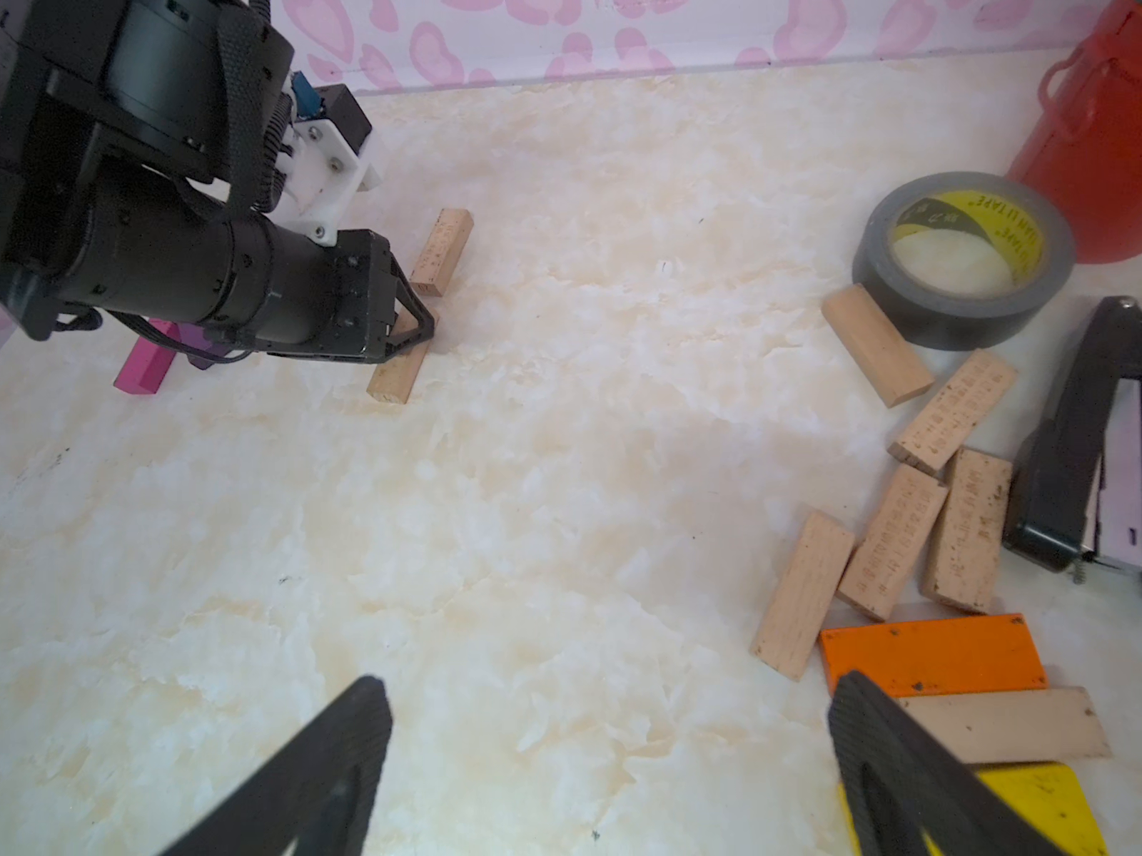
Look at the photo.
Please, the length of one of the loose blocks?
3.0 inches
How far does the camera sit from the black stapler?
9.0 inches
How far does the camera sit from the loose blocks?
9.7 inches
